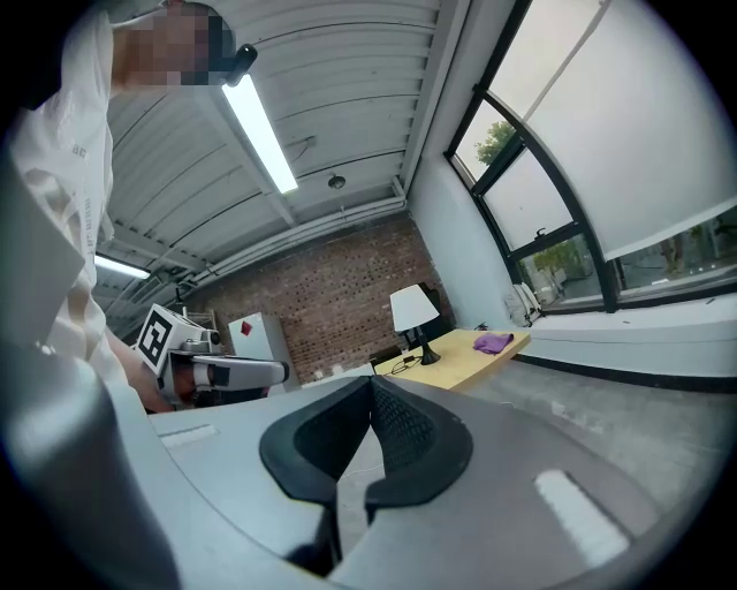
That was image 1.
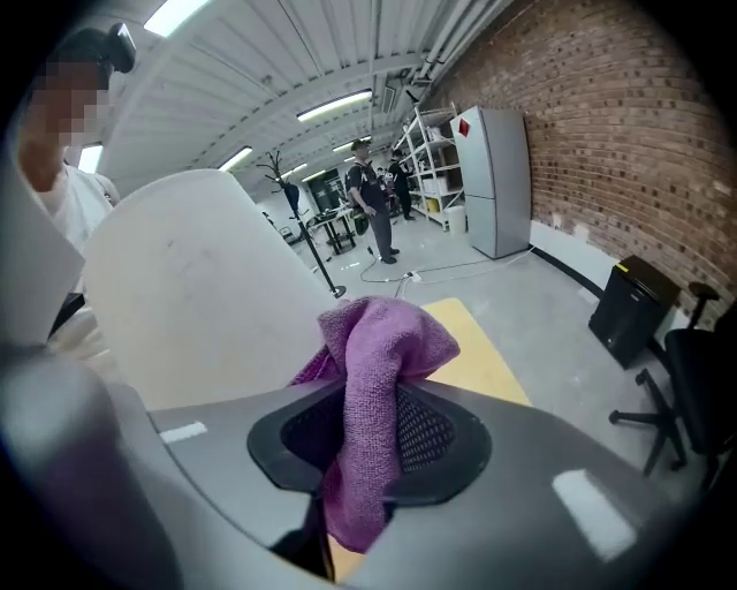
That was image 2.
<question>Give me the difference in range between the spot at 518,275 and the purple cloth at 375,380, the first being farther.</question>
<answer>1.25m.</answer>
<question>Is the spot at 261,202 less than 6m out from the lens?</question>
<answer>Yes.</answer>
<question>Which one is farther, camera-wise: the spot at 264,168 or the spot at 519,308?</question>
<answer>The spot at 264,168.</answer>
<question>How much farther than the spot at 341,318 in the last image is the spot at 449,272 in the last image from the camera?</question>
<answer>1.66m.</answer>
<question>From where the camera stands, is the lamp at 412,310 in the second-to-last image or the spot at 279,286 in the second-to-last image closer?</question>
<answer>The lamp at 412,310 in the second-to-last image.</answer>
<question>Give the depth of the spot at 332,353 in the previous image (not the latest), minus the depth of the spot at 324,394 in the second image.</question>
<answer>2.39m.</answer>
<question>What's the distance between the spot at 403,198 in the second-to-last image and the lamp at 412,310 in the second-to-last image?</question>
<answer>2.31m.</answer>
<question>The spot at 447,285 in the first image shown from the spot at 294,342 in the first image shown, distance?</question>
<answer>2.50m.</answer>
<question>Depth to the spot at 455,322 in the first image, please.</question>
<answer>2.59m.</answer>
